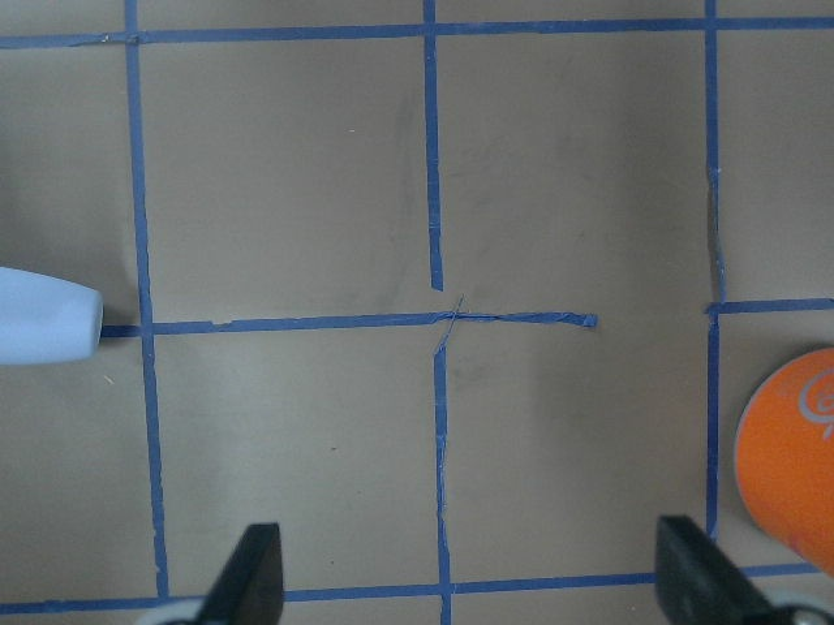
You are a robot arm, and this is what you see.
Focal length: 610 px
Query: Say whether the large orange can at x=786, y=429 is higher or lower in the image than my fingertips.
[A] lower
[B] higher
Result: B
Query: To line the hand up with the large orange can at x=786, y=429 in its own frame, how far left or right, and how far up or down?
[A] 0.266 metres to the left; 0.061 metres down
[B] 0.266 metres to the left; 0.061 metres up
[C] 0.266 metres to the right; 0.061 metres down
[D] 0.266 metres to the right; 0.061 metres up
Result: C
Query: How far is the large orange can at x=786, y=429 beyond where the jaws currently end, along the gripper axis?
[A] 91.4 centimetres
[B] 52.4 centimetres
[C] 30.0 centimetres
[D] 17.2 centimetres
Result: C
